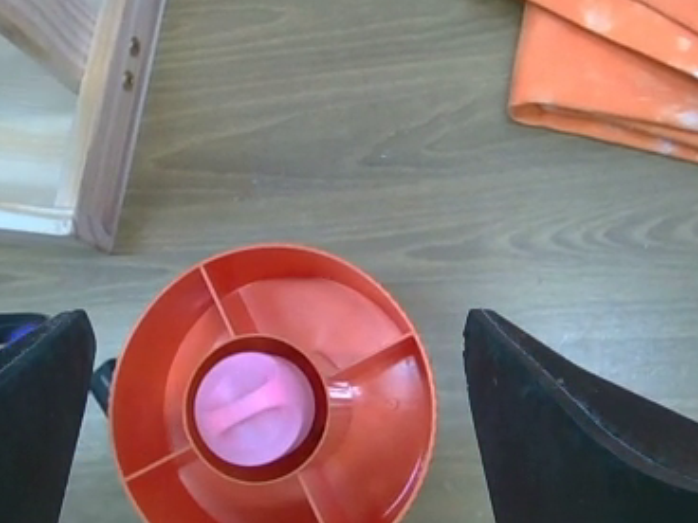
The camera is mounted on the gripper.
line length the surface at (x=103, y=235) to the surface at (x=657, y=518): 42 cm
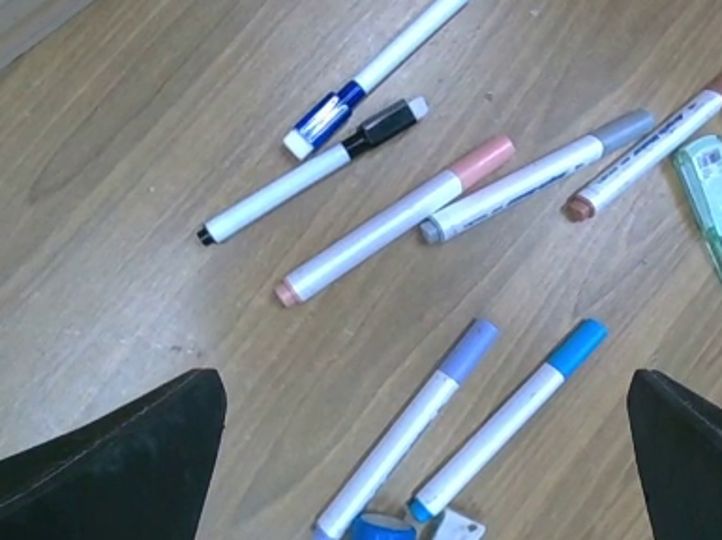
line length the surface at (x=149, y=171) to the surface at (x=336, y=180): 8 cm
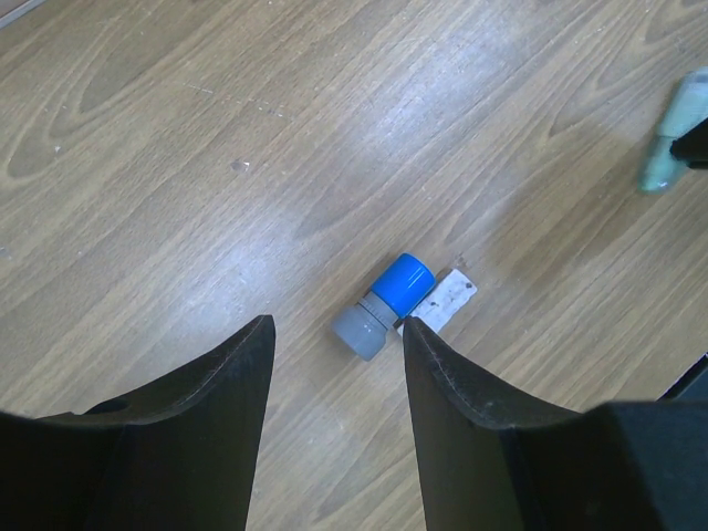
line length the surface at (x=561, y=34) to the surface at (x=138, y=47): 27 cm
